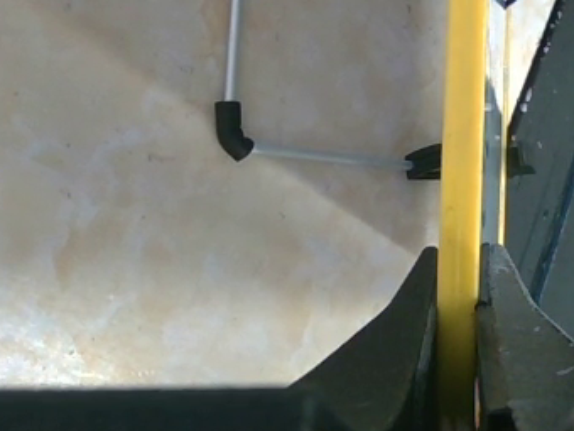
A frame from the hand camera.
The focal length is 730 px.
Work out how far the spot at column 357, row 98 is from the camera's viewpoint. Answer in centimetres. 35.9 cm
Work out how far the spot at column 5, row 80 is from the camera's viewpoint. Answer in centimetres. 28.1 cm
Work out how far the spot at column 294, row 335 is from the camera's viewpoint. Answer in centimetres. 33.8 cm
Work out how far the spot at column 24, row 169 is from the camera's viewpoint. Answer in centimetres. 28.3 cm
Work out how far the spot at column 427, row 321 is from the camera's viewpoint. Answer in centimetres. 10.3 cm
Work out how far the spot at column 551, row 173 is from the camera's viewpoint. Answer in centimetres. 43.7 cm
